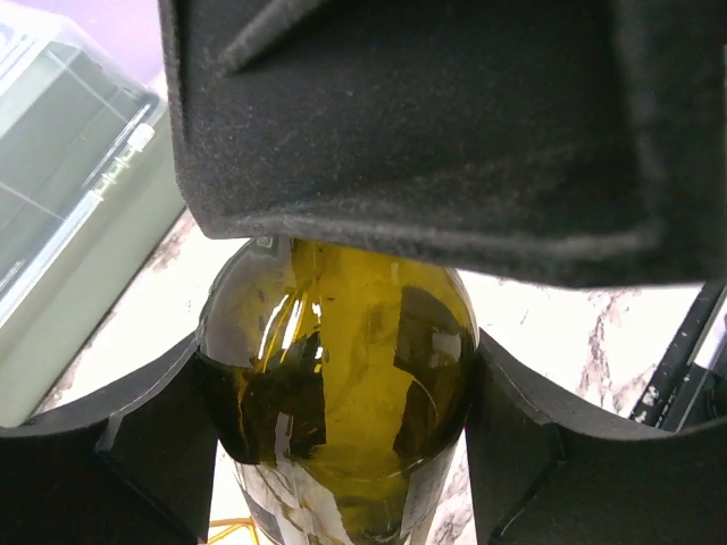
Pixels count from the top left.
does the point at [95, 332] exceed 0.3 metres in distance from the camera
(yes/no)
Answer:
yes
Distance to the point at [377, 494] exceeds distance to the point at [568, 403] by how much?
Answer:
approximately 0.02 metres
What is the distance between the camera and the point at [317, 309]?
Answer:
approximately 0.10 metres
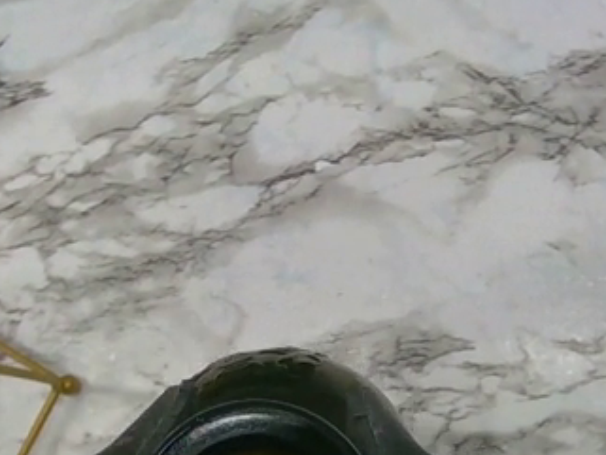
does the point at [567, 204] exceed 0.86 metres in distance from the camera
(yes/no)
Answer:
no
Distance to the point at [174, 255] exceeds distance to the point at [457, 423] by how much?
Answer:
approximately 0.07 metres
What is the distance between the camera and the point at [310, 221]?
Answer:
approximately 0.41 metres
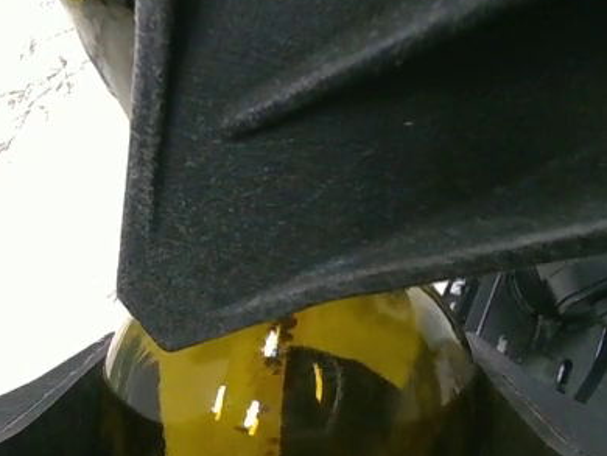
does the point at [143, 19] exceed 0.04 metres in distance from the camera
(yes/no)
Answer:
yes
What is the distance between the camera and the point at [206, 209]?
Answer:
approximately 0.07 metres
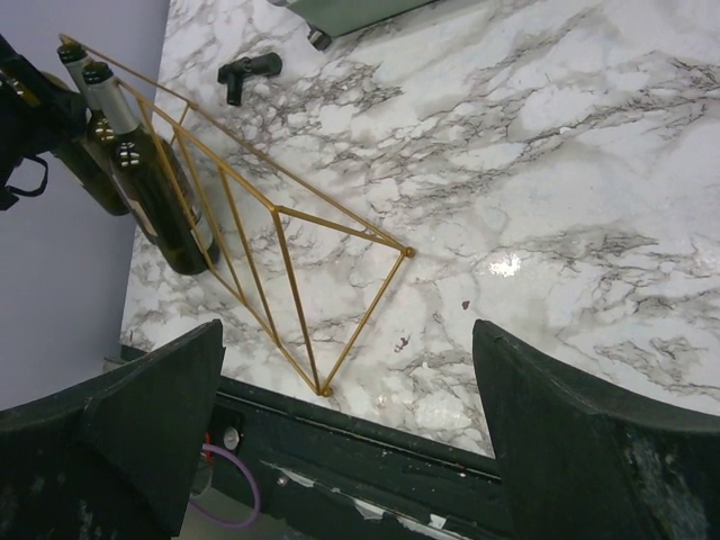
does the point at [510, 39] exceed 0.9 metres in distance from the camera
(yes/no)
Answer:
no
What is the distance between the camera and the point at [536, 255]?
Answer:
approximately 0.41 metres
